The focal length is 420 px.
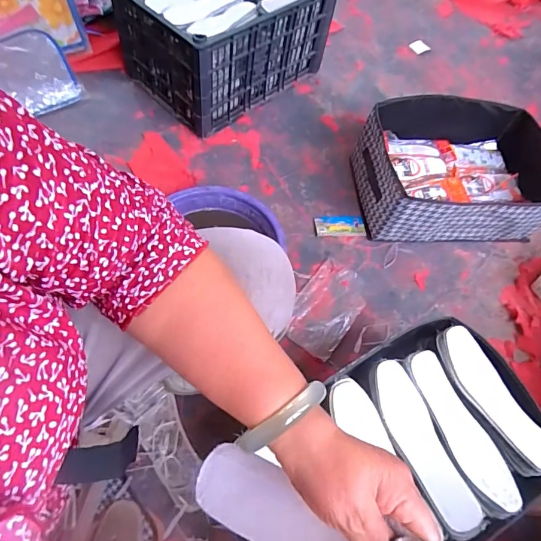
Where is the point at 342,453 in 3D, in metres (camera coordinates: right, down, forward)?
(0.047, 0.119, 0.285)

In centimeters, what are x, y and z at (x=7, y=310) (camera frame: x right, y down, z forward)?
(-15.4, 2.3, 24.8)

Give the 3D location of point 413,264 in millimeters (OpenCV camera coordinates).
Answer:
(341, -17, 998)

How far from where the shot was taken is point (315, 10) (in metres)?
1.08

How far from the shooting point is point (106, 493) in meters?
0.72

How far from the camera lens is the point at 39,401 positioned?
257mm

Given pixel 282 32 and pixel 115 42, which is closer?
pixel 282 32

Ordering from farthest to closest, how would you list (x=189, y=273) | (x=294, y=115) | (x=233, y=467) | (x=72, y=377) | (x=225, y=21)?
1. (x=294, y=115)
2. (x=225, y=21)
3. (x=233, y=467)
4. (x=189, y=273)
5. (x=72, y=377)

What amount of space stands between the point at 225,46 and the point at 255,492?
923 millimetres

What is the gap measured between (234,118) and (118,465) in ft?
3.29

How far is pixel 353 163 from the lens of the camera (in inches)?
42.44

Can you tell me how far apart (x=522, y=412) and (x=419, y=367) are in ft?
0.54

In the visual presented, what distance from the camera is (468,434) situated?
0.66m

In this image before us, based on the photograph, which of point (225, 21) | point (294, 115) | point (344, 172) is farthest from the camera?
point (294, 115)

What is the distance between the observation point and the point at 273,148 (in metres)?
1.11

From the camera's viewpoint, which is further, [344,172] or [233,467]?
[344,172]

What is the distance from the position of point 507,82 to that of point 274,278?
4.511 ft

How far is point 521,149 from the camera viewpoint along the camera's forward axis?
1068mm

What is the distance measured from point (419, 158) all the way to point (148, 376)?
2.972ft

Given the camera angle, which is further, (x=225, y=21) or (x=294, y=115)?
(x=294, y=115)

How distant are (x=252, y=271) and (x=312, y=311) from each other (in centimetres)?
52.4

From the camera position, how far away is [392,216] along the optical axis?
903 mm

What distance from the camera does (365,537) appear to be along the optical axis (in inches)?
10.72
